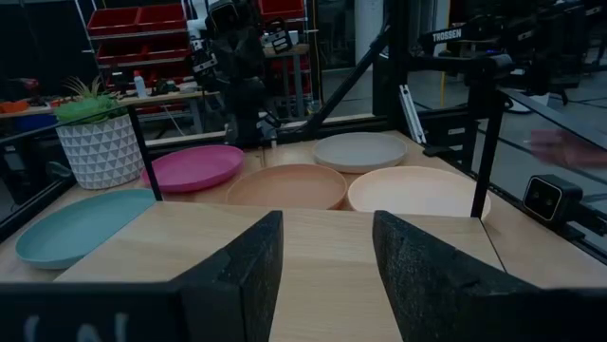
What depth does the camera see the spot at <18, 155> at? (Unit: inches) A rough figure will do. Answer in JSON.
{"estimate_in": 93}
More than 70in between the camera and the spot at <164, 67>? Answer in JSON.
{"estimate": true}
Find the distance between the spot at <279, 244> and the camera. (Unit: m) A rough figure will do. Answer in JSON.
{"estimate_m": 0.09}
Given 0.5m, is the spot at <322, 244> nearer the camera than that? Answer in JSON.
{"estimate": true}
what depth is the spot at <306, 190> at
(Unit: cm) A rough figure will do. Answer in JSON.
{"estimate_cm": 50}
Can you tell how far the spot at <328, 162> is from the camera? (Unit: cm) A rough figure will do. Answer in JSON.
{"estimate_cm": 57}
